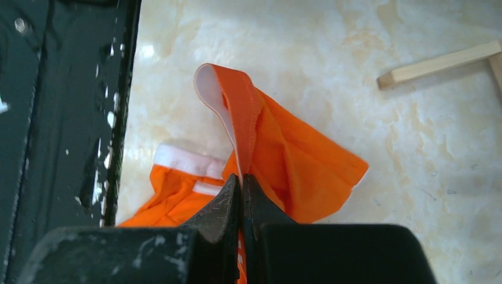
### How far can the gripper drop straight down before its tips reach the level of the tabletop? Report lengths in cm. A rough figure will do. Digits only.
7

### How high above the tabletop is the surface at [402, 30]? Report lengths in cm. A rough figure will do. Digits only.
0

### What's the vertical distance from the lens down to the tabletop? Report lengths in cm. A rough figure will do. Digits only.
22

